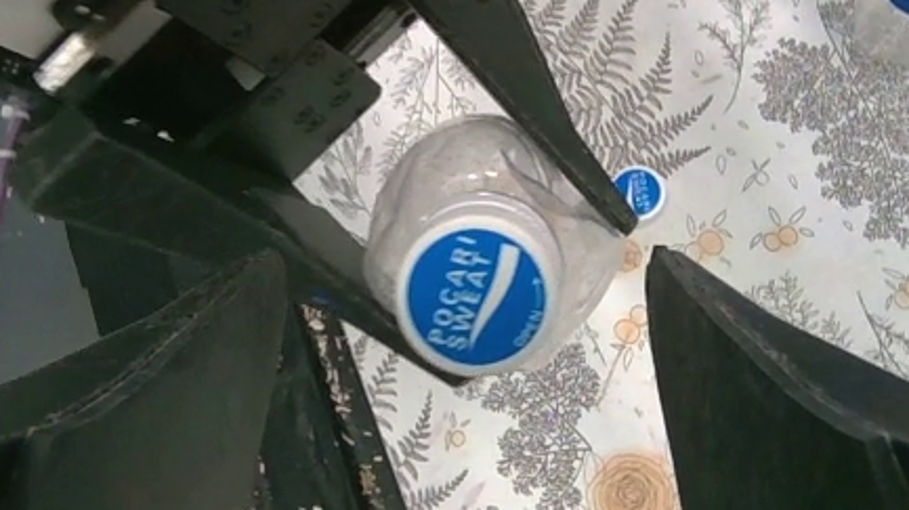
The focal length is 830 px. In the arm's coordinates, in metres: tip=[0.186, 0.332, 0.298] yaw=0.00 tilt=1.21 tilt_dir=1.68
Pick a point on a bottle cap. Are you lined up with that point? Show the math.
Bottle cap: at (479, 278)
Spot straight below the gripper: (465, 268)
Error right in the image: about 0.004 m
Error up in the image: about -0.003 m
Image right, in the arm's axes = (cos(yaw), sin(yaw)) = (cos(0.00), sin(0.00)) = (1.000, 0.000)
Image up, in the arm's axes = (-sin(yaw), cos(yaw)) = (0.000, 1.000)
Move = error right * image right + error up * image up = 0.004 * (1.000, 0.000) + (-0.003) * (0.000, 1.000) = (0.004, -0.003) m
Goal = tip + move = (0.186, 0.332) + (0.004, -0.003) = (0.190, 0.329) m
Distance to move = sqrt(0.004^2 + (-0.003)^2) = 0.005 m
Lined up (within 0.02 m)? 0.005 < 0.02, so yes
